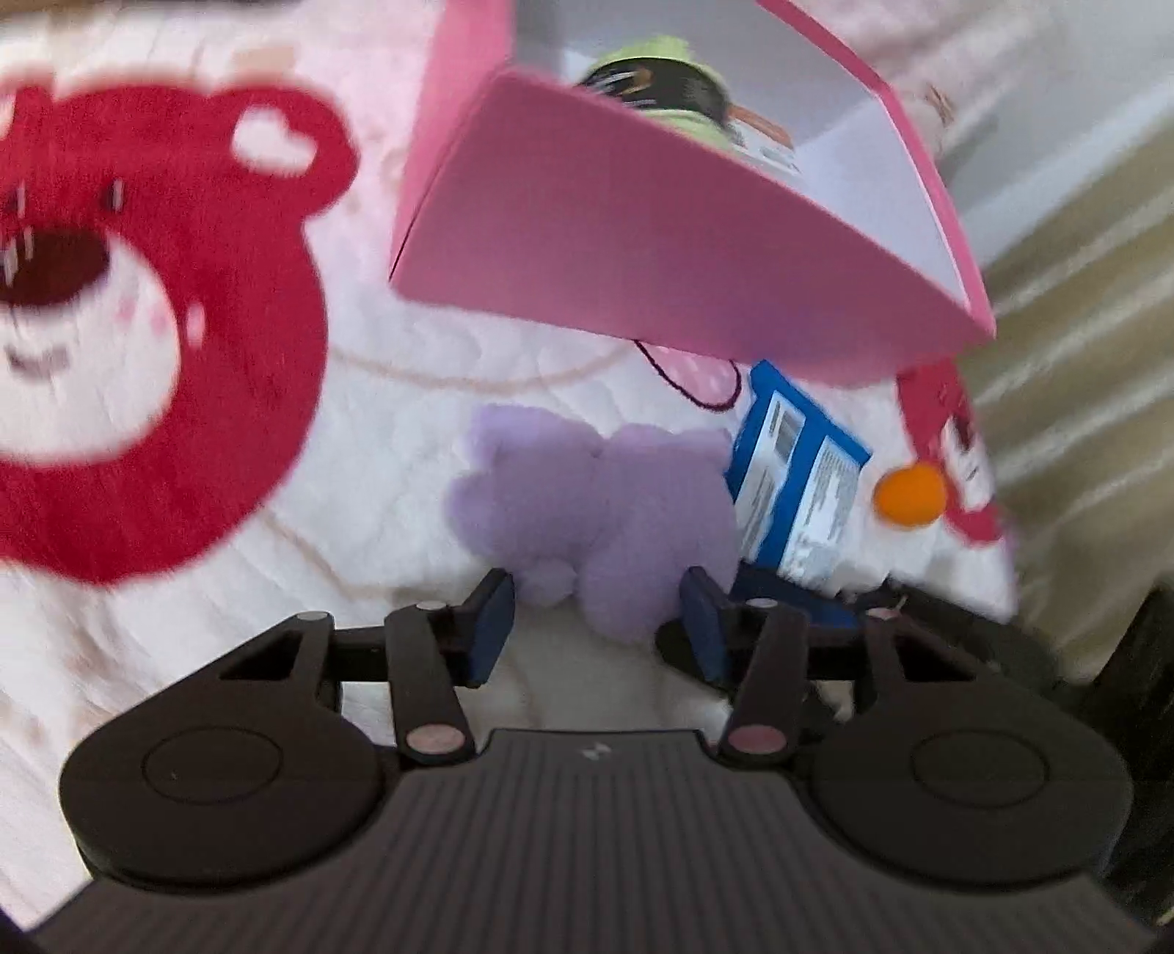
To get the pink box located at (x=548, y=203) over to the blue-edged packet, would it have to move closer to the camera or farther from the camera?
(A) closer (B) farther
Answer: (B) farther
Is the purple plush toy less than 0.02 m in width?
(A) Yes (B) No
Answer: (B) No
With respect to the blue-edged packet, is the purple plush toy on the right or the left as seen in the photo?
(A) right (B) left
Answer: (B) left
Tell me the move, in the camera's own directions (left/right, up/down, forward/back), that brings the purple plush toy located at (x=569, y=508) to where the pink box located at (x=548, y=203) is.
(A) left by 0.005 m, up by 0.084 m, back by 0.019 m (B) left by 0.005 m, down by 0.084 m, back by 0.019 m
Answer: (A) left by 0.005 m, up by 0.084 m, back by 0.019 m
